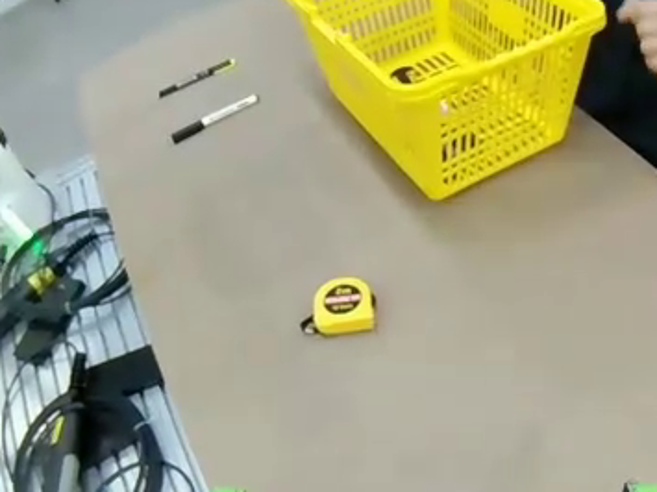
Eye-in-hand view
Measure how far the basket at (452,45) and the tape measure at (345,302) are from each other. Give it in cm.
Around 46.3 cm
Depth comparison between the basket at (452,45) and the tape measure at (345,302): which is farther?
The basket
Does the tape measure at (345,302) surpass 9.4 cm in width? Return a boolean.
False
